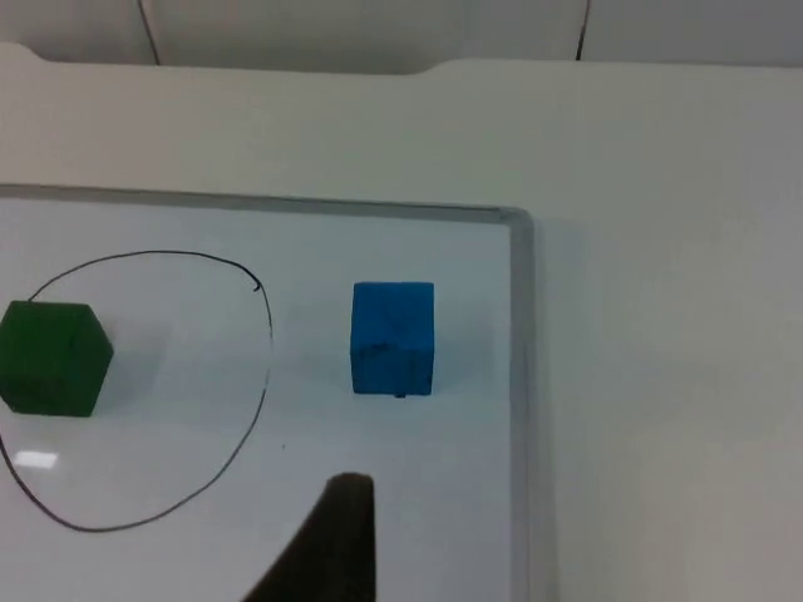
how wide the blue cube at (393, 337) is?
about 5 centimetres
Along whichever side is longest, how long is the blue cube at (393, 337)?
about 7 centimetres
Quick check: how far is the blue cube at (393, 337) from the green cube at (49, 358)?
about 19 centimetres
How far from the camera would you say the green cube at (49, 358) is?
about 44 centimetres
